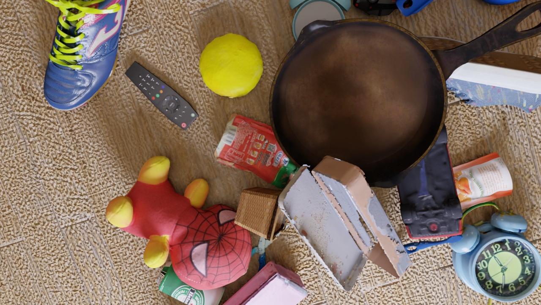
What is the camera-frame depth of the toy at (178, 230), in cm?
57.4
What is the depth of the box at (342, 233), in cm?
53.6
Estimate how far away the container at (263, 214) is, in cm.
56.7
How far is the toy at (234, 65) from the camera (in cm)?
57.2
